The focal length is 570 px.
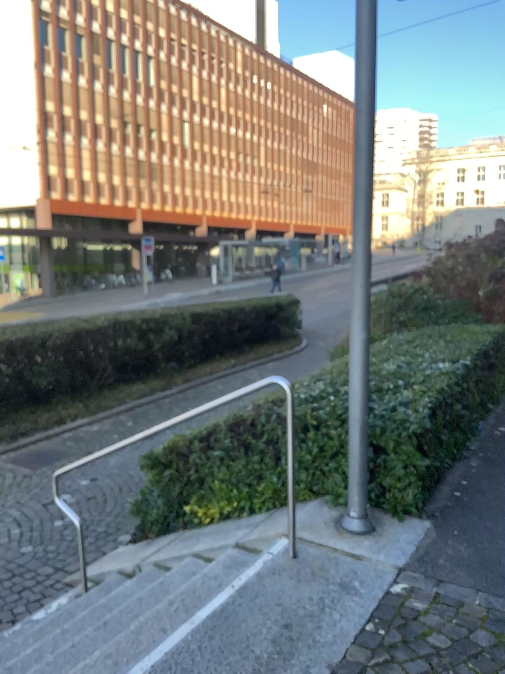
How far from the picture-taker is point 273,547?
309 centimetres

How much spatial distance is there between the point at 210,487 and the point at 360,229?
2284 mm

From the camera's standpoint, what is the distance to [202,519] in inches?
170

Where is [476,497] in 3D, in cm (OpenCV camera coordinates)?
(149, 111, 376)

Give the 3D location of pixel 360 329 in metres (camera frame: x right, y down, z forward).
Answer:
(0.64, 0.00, 3.31)

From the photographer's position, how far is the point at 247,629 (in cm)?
245

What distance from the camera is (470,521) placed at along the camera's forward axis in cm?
342

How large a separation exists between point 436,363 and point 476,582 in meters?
2.30

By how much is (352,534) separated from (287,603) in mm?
789

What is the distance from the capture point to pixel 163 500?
4.66 m

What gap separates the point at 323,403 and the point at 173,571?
4.80 ft

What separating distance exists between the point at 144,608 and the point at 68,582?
184 centimetres

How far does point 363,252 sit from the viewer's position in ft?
10.5

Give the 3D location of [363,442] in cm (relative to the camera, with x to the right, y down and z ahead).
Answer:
(66, 67, 335)

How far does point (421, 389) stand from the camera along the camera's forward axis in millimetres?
4195

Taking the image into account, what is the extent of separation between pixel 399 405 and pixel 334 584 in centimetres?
153

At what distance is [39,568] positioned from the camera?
4531 millimetres

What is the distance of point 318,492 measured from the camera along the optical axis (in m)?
3.79
